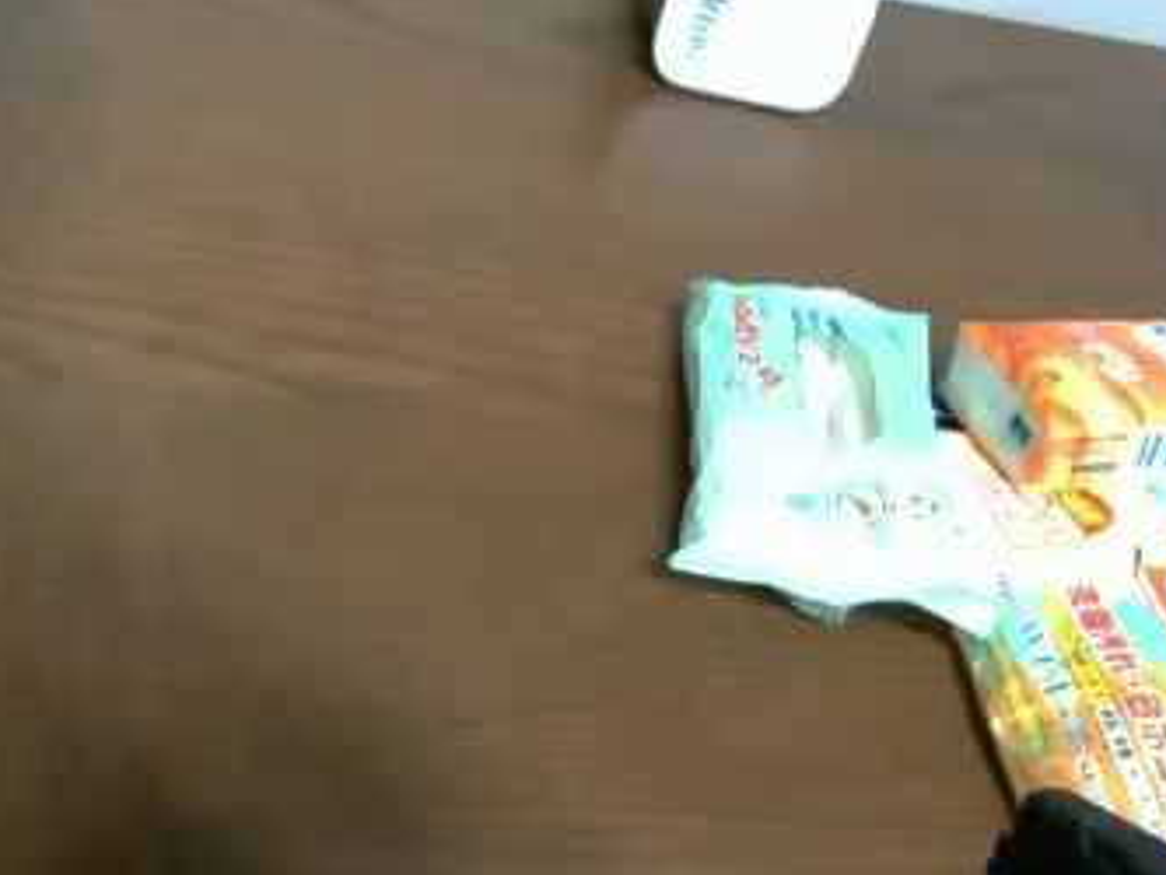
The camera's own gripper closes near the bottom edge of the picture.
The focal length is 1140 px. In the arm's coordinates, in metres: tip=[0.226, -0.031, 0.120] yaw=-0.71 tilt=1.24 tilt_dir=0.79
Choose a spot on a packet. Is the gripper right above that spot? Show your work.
Packet: at (828, 519)
Going straight down, the gripper lands: below the picture
Error right in the picture ≈ 0.126 m
Error up in the picture ≈ 0.152 m
Picture right, in the arm's axes = (cos(yaw), sin(yaw)) = (cos(-0.71), sin(-0.71)) = (0.758, -0.652)
Picture up, in the arm's axes = (-sin(yaw), cos(yaw)) = (0.652, 0.758)
Move = error right × picture right + error up × picture up = 0.126 × (0.758, -0.652) + 0.152 × (0.652, 0.758) = (0.195, 0.033) m
Goal = tip + move = (0.226, -0.031) + (0.195, 0.033) = (0.421, 0.002) m
Length of the move = √(0.195² + 0.033²) = 0.198 m
Lined up (within 0.02 m)? 0.198 ≥ 0.02, so no
